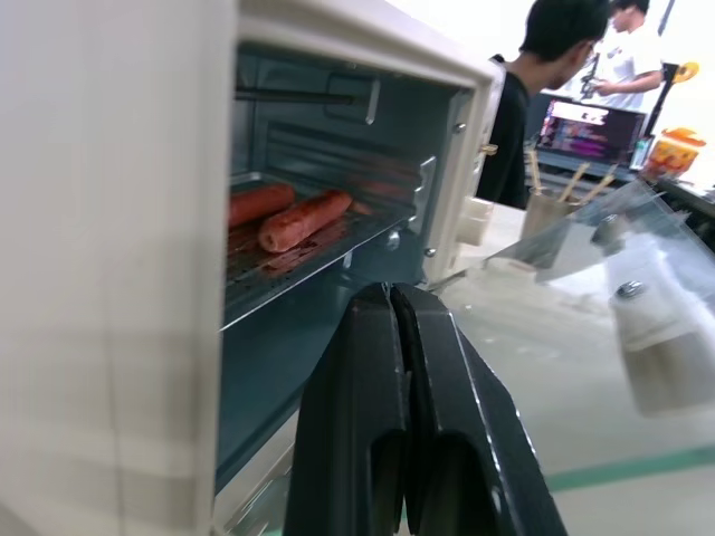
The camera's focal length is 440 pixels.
What's the depth to the surface at <372, 26>?
135mm.
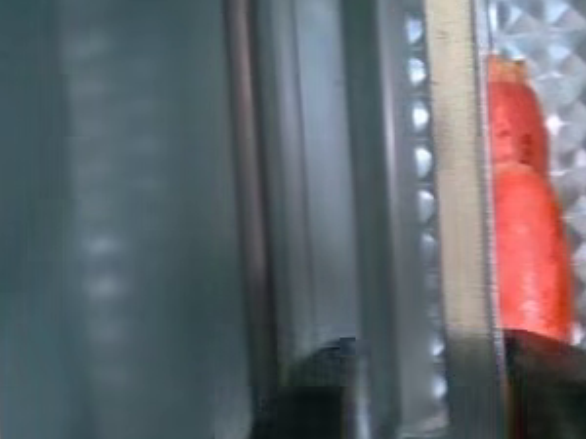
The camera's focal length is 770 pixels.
What's the depth to the surface at <461, 135>?
86mm.
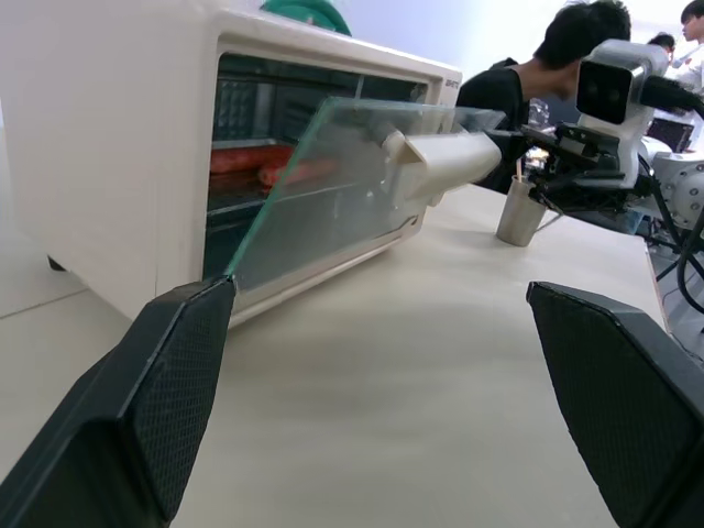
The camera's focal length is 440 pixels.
What's the depth to the surface at <591, 468>?
75mm.
